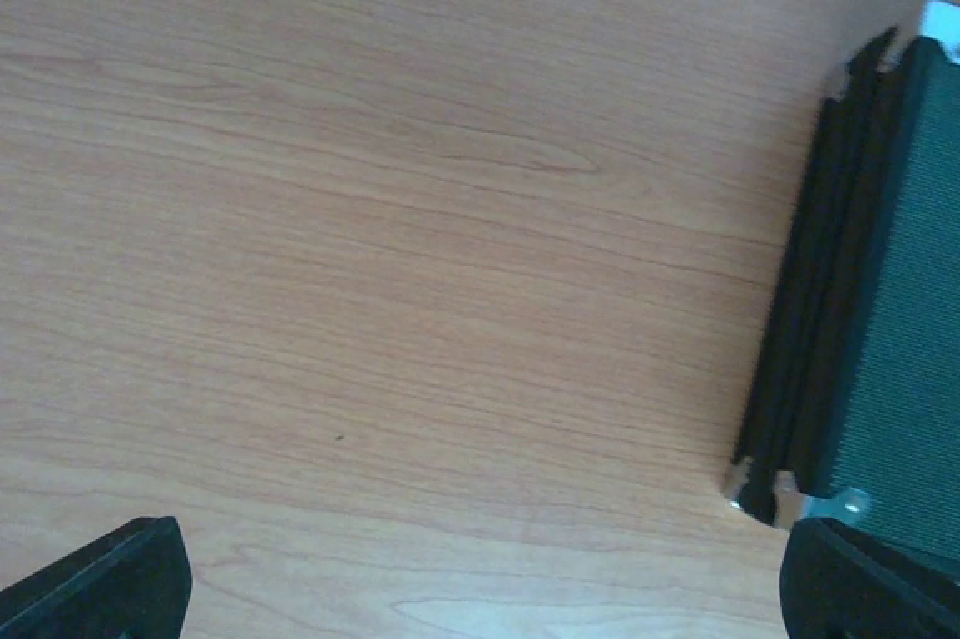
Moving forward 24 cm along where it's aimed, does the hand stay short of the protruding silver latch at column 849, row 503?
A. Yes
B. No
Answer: B
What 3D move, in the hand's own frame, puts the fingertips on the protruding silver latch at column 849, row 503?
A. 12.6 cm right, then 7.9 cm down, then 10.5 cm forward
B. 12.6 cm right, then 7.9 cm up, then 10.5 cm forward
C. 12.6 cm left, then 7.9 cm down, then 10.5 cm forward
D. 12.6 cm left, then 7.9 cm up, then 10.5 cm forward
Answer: A
